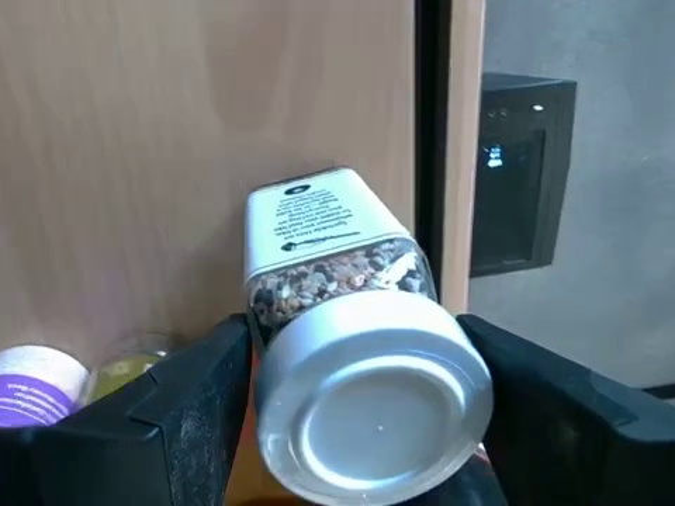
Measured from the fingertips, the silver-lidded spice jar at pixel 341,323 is 3.1cm away.
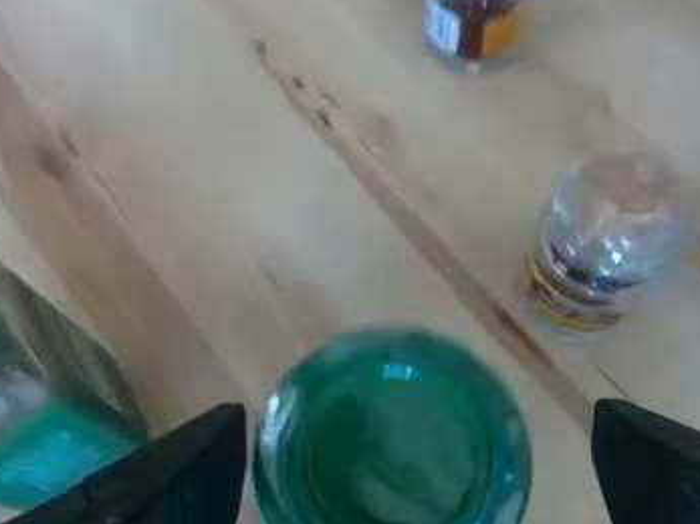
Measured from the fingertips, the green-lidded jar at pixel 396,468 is 1.0cm away.
